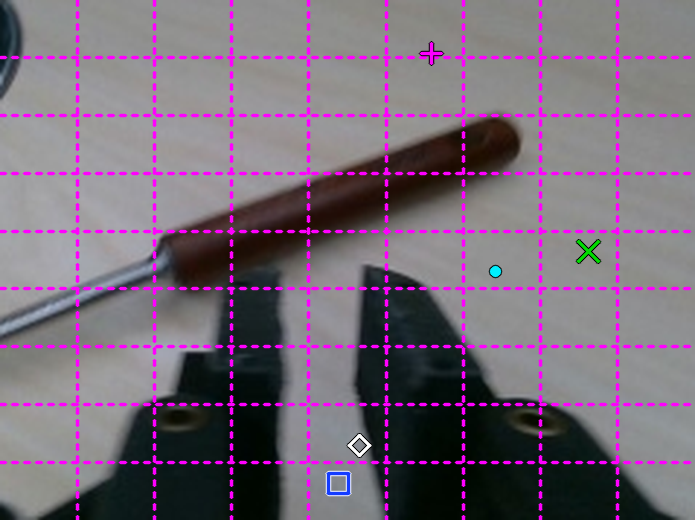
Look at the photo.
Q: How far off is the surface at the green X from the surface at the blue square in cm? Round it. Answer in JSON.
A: {"answer_cm": 11}
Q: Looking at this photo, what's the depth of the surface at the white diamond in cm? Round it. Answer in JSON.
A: {"answer_cm": 17}
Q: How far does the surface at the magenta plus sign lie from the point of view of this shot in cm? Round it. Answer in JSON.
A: {"answer_cm": 27}
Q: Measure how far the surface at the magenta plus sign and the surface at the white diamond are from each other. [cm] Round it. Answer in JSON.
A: {"answer_cm": 17}
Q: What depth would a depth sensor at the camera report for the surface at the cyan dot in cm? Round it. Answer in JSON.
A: {"answer_cm": 21}
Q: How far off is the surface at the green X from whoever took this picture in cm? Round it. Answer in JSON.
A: {"answer_cm": 22}
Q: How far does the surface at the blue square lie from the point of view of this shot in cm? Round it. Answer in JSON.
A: {"answer_cm": 16}
